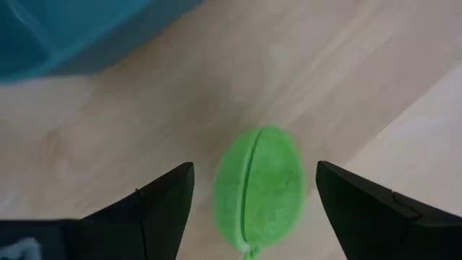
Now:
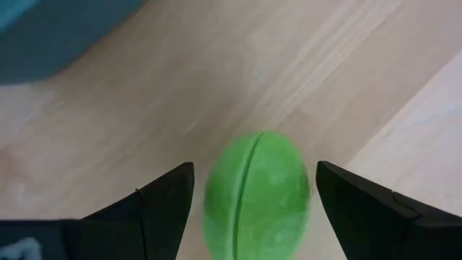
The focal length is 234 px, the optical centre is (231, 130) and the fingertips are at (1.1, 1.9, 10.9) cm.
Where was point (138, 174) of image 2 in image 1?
[162, 162]
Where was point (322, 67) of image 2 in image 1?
[328, 78]
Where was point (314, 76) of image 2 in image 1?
[321, 85]
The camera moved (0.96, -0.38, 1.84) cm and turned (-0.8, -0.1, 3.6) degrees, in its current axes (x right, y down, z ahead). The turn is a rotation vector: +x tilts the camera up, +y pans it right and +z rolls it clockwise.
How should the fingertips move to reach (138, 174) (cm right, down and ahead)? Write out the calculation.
In image 1: (162, 162)
Lens distortion: small
With the camera's turn undone = (162, 162) rotated by (0.8, 0.1, -3.6) degrees = (165, 163)
Parallax in x = 165 - 138 = 27 px
Pixels from centre = 165 - 231 = -66 px
Depth = (focal length * move right - pixels from centre * move ahead) / parallax = (234 * 0.96 - (-66) * 1.84) / 27 = (224.64 - (-121.44)) / 27 = 346.08 / 27 = 12.8 cm
Right of the camera = (x - centre x) * depth / focal length = (138 - 231) * 12.8 / 234 = -5.1 cm
Down from the camera = (y - centre y) * depth / focal length = (174 - 130) * 12.8 / 234 = 2.4 cm
From the fingertips = (right, down, depth) - fingertips = (-5.1, 2.4, 12.8) - (1.1, 1.9, 10.9) = (-6.2, 0.5, 1.9) cm
Between the fingers? no
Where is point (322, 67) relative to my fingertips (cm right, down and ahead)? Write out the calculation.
In image 1: (328, 78)
Lens distortion: small
With the camera's turn undone = (328, 78) rotated by (0.8, 0.1, -3.6) degrees = (325, 68)
Parallax in x = 325 - 322 = 3 px, too small to triangulate
Depth: about 12.4 cm
Right of the camera = (x - centre x) * depth / focal length = (322 - 231) * 12.4 / 234 = 4.8 cm
Down from the camera = (y - centre y) * depth / focal length = (67 - 130) * 12.4 / 234 = -3.3 cm
From the fingertips = (right, down, depth) - fingertips = (4.8, -3.3, 12.4) - (1.1, 1.9, 10.9) = (3.7, -5.2, 1.5) cm
Between the fingers? no
